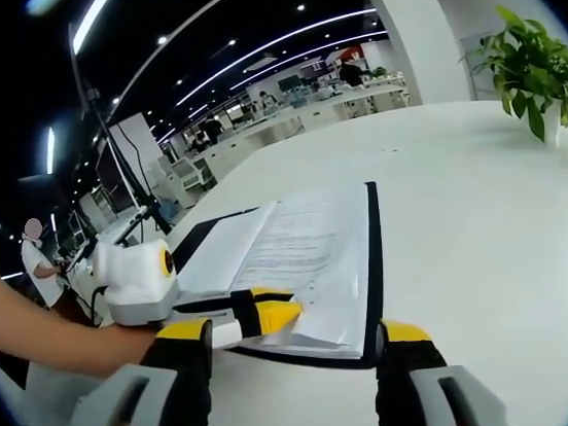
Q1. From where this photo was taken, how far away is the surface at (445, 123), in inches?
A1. 19.5

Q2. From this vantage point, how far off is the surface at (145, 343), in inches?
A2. 5.4

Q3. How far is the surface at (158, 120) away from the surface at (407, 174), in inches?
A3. 241.4

